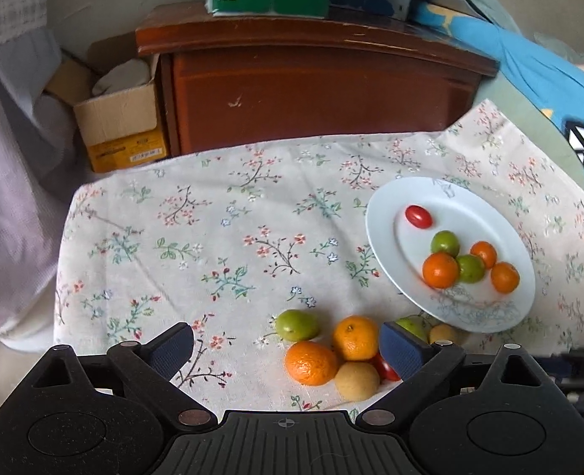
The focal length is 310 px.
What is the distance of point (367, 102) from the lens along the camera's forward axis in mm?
368

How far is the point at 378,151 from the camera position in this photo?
40.2cm

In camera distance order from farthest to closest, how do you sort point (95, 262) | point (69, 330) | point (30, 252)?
point (30, 252) → point (95, 262) → point (69, 330)

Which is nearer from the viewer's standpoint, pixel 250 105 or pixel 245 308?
pixel 245 308

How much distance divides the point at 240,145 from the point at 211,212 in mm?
103

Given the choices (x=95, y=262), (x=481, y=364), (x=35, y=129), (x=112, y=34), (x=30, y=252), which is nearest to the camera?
(x=481, y=364)

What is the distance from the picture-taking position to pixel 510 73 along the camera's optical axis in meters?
0.344

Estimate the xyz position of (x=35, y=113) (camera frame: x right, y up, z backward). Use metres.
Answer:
(-0.330, 0.165, -0.281)

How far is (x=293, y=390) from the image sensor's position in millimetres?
193

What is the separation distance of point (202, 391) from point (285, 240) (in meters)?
0.148

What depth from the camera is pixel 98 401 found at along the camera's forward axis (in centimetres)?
5.6

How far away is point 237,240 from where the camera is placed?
0.913ft

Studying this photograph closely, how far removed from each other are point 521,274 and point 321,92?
0.993 ft

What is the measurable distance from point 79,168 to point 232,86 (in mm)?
305

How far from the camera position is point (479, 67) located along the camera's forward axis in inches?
13.74

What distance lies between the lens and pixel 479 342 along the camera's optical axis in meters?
0.225

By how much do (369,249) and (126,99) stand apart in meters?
0.376

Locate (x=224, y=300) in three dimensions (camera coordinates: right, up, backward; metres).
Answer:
(-0.052, -0.048, -0.236)

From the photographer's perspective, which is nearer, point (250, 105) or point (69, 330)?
point (69, 330)

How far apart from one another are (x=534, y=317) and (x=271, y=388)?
0.271 meters

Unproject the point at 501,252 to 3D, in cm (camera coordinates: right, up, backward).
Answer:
(23.5, -1.5, -29.6)

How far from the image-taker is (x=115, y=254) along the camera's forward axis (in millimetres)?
250
